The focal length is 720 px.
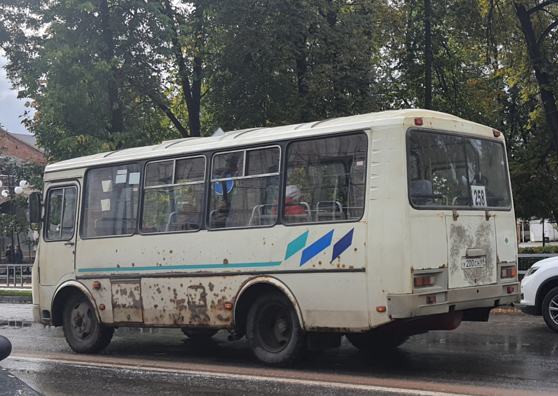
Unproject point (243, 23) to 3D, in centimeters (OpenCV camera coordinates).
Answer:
(-114, -566, 2320)

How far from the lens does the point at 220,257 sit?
932cm

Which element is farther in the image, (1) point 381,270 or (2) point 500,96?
(2) point 500,96

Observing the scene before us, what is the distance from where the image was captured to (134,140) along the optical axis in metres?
21.6

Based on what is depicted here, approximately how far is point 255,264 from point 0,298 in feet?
63.3

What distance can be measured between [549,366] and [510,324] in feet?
14.9

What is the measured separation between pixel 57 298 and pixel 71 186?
1827mm

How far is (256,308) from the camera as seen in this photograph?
9000 millimetres

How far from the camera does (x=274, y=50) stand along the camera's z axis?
75.7ft

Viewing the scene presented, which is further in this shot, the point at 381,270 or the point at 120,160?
the point at 120,160

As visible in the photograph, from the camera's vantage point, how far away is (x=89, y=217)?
11.3 m

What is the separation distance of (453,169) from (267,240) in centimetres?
239

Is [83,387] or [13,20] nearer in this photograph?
[83,387]

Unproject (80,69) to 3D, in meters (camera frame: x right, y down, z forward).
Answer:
(-5.52, -3.57, 19.88)

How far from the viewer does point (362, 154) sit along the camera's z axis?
813 centimetres

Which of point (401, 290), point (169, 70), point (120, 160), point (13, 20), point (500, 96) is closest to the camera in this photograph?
point (401, 290)

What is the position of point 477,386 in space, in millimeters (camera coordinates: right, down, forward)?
(1929, 1827, 6949)

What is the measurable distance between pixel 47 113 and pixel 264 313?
13.8 m

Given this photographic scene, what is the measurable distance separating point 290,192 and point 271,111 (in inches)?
627

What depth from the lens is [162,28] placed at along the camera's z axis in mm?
22703

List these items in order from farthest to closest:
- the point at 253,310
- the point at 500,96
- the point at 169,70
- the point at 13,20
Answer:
the point at 500,96, the point at 169,70, the point at 13,20, the point at 253,310

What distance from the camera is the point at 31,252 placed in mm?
52000

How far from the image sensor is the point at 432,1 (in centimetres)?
2728
